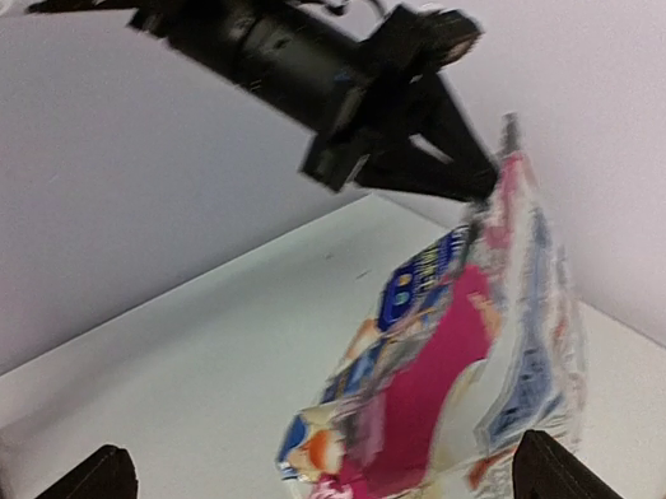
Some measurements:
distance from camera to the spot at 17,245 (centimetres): 40.3
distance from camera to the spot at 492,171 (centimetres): 22.0
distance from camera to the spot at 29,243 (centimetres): 41.5
